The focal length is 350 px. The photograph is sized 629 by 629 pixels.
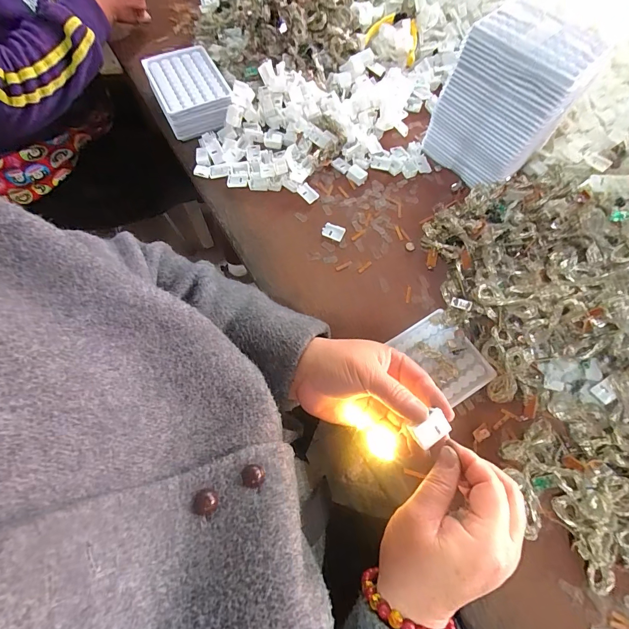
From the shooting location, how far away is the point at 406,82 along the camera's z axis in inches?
22.11

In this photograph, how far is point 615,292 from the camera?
1.176ft

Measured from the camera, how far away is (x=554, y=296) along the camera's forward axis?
13.53 inches

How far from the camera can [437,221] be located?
45.4 centimetres

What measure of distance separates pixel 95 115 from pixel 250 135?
38.7cm

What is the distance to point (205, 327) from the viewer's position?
260 millimetres

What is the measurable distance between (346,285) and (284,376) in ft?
0.580

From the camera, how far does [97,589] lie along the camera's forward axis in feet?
0.502

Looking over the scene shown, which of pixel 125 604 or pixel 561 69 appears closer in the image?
pixel 125 604

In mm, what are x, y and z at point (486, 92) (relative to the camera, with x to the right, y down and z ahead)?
(201, -260, 410)

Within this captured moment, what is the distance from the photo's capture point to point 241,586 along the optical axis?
189 millimetres

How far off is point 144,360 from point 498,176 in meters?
0.468

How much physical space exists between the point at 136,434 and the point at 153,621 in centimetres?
9.4

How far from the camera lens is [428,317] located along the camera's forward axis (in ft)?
1.318

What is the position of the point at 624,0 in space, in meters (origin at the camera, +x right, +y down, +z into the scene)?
(0.577, -0.584, 0.650)

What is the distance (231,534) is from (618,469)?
0.363 m

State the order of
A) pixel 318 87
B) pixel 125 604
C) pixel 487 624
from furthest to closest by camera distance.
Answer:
pixel 318 87, pixel 487 624, pixel 125 604

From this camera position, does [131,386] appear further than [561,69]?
No

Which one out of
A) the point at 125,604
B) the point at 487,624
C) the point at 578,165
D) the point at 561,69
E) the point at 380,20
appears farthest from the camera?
the point at 380,20

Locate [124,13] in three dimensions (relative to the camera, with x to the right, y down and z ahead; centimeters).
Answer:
(-30.7, -48.6, 56.5)

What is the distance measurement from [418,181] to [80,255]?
0.444m

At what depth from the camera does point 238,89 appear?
1.597 ft

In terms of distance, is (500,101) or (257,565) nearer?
(257,565)
